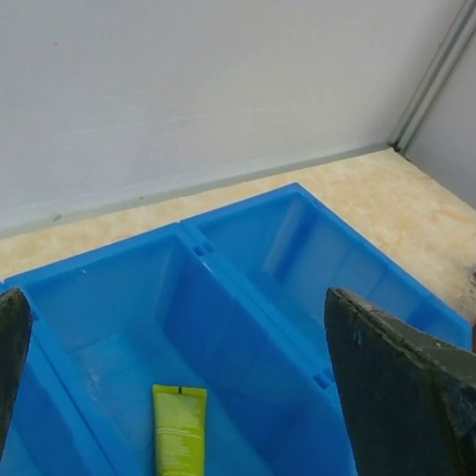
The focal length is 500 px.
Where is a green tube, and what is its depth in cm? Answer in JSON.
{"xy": [180, 401], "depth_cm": 41.3}
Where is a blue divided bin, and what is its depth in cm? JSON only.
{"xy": [149, 322], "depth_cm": 47.3}
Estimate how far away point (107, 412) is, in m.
0.403
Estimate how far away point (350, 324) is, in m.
0.127
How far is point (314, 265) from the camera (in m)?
0.504
